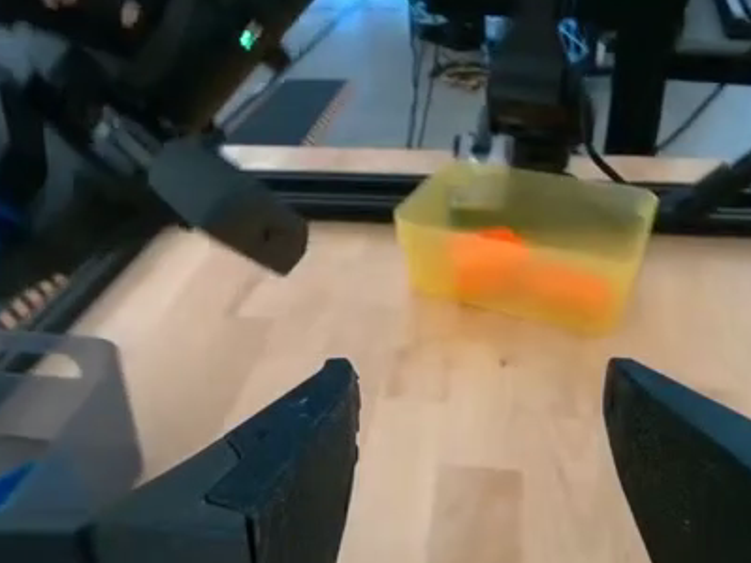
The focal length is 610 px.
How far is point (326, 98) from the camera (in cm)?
324.0
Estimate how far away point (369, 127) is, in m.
2.824
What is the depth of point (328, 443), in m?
0.083
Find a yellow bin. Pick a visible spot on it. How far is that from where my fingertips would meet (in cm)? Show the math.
Where the fingertips would meet: at (481, 399), depth ≈ 11.0 cm
Yellow bin: at (556, 264), depth ≈ 42.3 cm
Ahead = object depth − fingertip depth = 42.3 − 11.0 = 31.3 cm
Right of the fingertips ≈ 8.1 cm
Down from the fingertips ≈ -3.9 cm
Total distance = √(ahead² + right² + down²) = √(31.3² + 8.1² + (-3.9)²) = 32.6 cm
